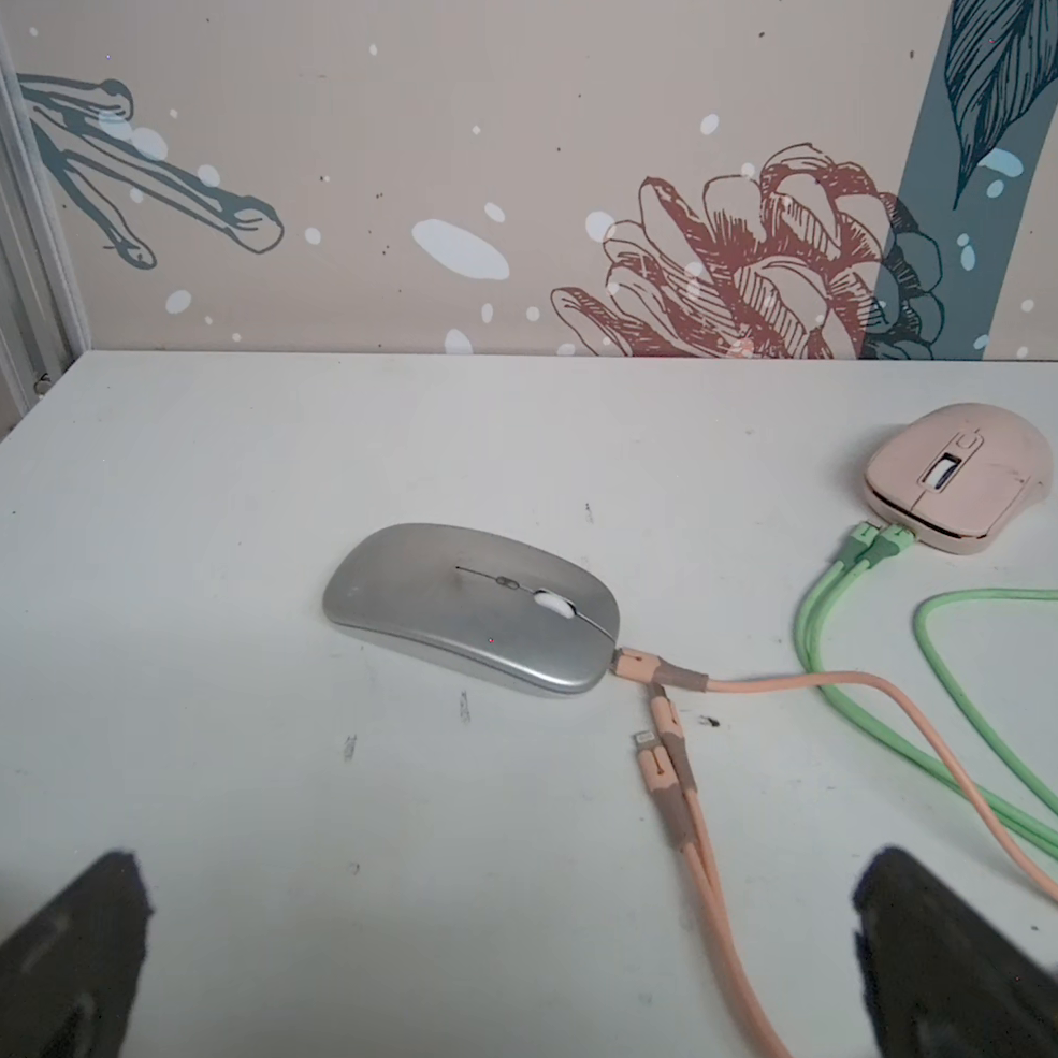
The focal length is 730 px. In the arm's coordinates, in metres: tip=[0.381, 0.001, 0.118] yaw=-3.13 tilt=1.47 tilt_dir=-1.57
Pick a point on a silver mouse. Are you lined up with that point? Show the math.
Silver mouse: at (473, 606)
Spot straight below the gripper: below the picture
Error right in the picture ≈ -0.006 m
Error up in the picture ≈ 0.139 m
Picture right, in the arm's axes = (cos(yaw), sin(yaw)) = (cos(-3.13), sin(-3.13)) = (-1.000, -0.012)
Picture up, in the arm's axes = (-sin(yaw), cos(yaw)) = (0.012, -1.000)
Move = error right × picture right + error up × picture up = -0.006 × (-1.000, -0.012) + 0.139 × (0.012, -1.000) = (0.008, -0.139) m
Target = tip + move = (0.381, 0.001) + (0.008, -0.139) = (0.389, -0.138) m
Distance to move = √(0.008² + (-0.139)²) = 0.139 m
Lined up (within 0.02 m)? 0.139 ≥ 0.02, so no
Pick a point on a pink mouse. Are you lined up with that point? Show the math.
Pink mouse: at (958, 475)
Spot straight below the gripper: below the picture
Error right in the picture ≈ 0.202 m
Error up in the picture ≈ 0.208 m
Picture right, in the arm's axes = (cos(yaw), sin(yaw)) = (cos(-3.13), sin(-3.13)) = (-1.000, -0.012)
Picture up, in the arm's axes = (-sin(yaw), cos(yaw)) = (0.012, -1.000)
Move = error right × picture right + error up × picture up = 0.202 × (-1.000, -0.012) + 0.208 × (0.012, -1.000) = (-0.200, -0.210) m
Target = tip + move = (0.381, 0.001) + (-0.200, -0.210) = (0.181, -0.209) m
Distance to move = √((-0.200)² + (-0.210)²) = 0.290 m
Lined up (within 0.02 m)? 0.290 ≥ 0.02, so no
